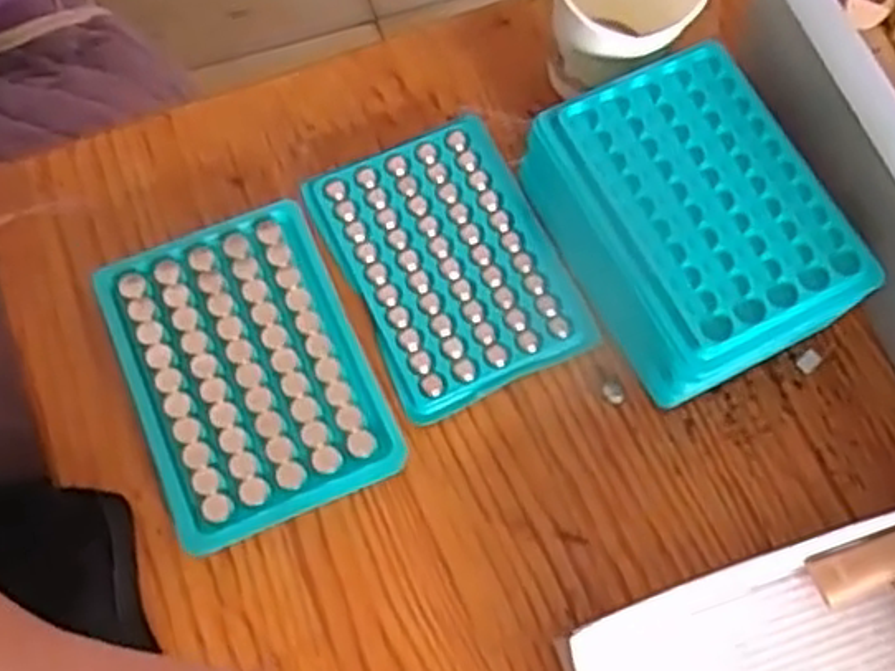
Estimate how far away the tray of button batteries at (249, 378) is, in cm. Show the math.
Edge pixels: (190, 233), (301, 514)
True span ≈ 12.9 cm
Apparent span = √((301 − 190)² + (514 − 233)²) = 302 px
Focal length ≈ 1010 px
Depth = focal length × true span ÷ apparent span = 1010 × 12.9 ÷ 302 = 43.1 cm
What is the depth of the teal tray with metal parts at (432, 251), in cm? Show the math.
Edge pixels: (390, 148), (504, 386)
True span ≈ 12.1 cm
Apparent span = √((504 − 390)² + (386 − 148)²) = 264 px
Depth = focal length × true span ÷ apparent span = 1010 × 12.1 ÷ 264 = 46.3 cm
